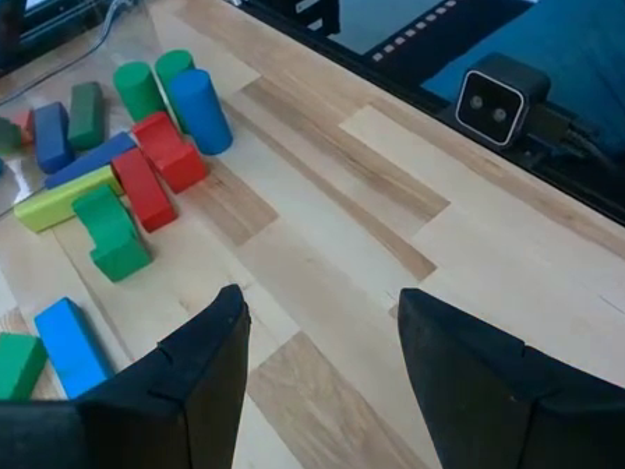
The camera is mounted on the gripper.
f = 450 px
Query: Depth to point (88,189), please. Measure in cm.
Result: 31.9 cm
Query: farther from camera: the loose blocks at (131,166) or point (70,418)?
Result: the loose blocks at (131,166)
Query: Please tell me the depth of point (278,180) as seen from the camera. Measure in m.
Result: 0.332 m
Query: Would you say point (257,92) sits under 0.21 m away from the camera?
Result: no
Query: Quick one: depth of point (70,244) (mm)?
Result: 319 mm
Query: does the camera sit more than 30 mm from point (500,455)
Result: yes
